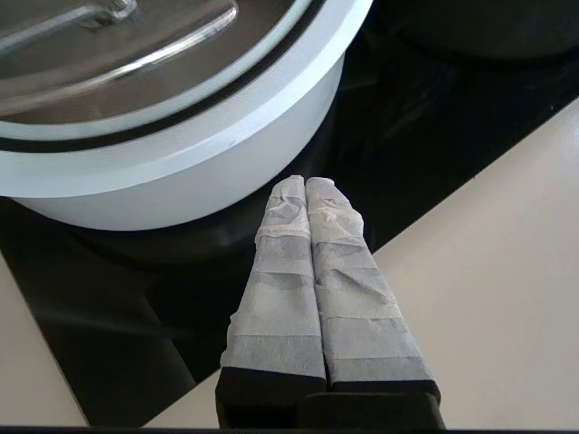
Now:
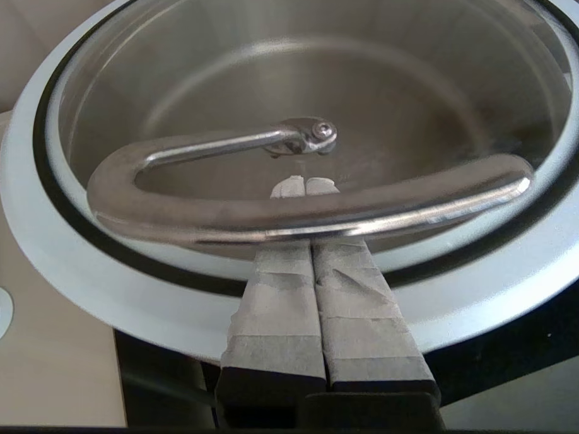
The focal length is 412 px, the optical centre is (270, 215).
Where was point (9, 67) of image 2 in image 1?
out of view
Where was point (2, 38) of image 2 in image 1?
out of view
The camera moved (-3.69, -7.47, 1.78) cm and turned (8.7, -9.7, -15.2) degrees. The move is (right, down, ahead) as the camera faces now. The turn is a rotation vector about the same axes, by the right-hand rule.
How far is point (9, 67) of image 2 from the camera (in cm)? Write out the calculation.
In image 1: out of view, so can't triangulate
Estimated depth ≈ 40.6 cm
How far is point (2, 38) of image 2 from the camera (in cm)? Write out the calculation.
In image 1: out of view, so can't triangulate
Estimated depth ≈ 38.3 cm
